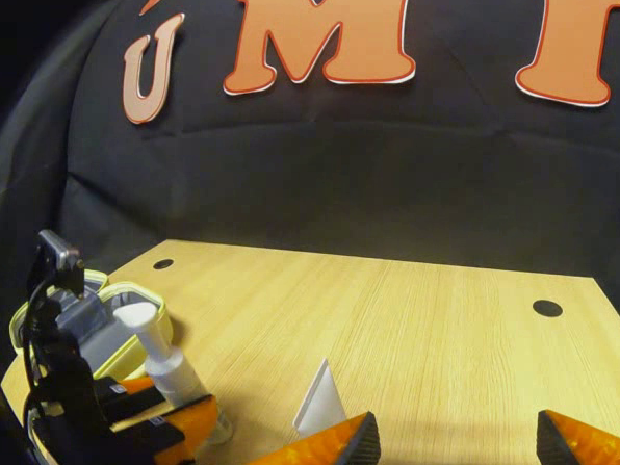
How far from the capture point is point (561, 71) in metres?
0.349

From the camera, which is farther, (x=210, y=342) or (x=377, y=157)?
(x=377, y=157)

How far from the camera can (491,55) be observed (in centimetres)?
38.8

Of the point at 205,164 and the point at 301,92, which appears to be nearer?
the point at 301,92

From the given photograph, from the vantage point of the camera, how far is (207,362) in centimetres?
44.0

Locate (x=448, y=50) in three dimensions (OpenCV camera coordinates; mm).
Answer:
(170, -323, 411)

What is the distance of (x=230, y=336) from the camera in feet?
1.612

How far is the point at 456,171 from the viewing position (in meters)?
0.504

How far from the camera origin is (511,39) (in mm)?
361

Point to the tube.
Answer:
(323, 398)

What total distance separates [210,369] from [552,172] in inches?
24.74

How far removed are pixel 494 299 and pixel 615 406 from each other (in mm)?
287

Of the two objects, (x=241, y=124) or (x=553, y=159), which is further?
(x=241, y=124)

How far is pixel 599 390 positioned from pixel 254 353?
46.6 centimetres

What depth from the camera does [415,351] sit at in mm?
397

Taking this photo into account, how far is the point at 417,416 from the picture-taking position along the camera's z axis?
0.961 ft

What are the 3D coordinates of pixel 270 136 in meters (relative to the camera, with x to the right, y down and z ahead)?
(-0.086, -0.198, 0.605)

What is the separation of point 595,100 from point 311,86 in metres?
0.461
